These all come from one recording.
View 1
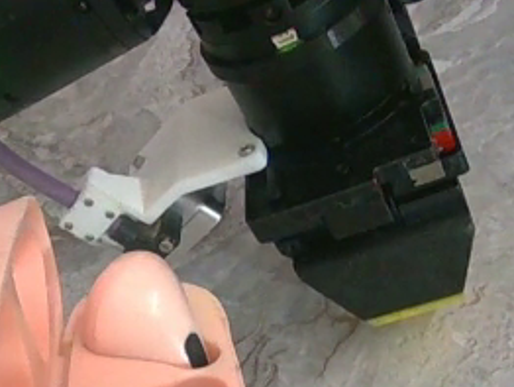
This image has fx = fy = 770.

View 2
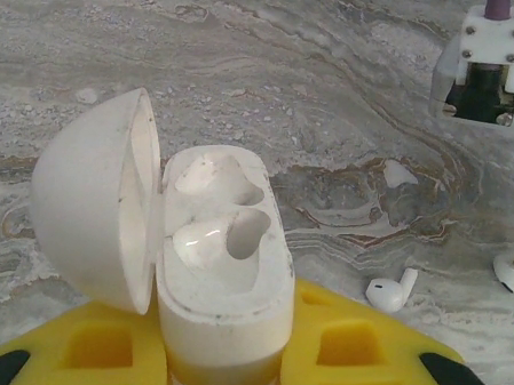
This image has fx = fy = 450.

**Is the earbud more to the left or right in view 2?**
right

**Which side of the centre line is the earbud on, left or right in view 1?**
left

